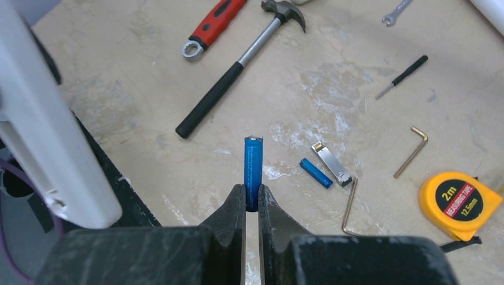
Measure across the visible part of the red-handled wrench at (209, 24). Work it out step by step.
True size ≈ 3.4 cm
Endpoints: (203, 19), (220, 33)
Size in the image = √((220 - 203)² + (33 - 19)²) = 22 px
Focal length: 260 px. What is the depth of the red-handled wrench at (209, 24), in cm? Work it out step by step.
Distance from the camera = focal length · true size / size in the image = 260 · 3.4 / 22 = 40.2 cm
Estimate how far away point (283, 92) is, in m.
0.34
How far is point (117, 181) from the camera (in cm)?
35.1
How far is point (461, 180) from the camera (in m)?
0.25
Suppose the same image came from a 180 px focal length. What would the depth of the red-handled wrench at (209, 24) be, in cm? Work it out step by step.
Distance from the camera = focal length · true size / size in the image = 180 · 3.4 / 22 = 27.8 cm
